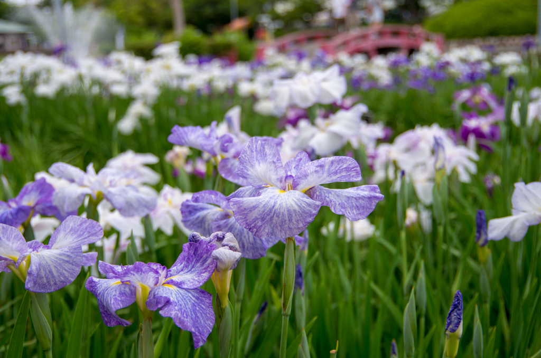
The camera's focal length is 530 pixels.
**Could you estimate how far the drooping petal near (274,213) is from the camera (millimeters)?**
498 millimetres

**Could you estimate how far the iris flower bud near (224,263) is from the camera (millimeters)?**
513 millimetres

**Could you estimate how far the purple iris flower near (296,191) is from the camera (millimeters)?**
512 millimetres

**Could you estimate how far the dark purple bud near (455,313) is from the camera (millimeters)?**
562 millimetres

**Could you estimate how far the iris petal near (348,200) is from the camera (millimeters)?**
533 millimetres

**Could you estimate how far the surface at (343,165) is from the camera (millimeters)?**
539 millimetres

**Could you check if the surface at (272,160) is closer to the camera than 800 millimetres?**
yes

**In three-dimensional space, how far apart are the iris petal near (348,200) and the dark purple bud near (455,313) (millimeters)?**
171 millimetres

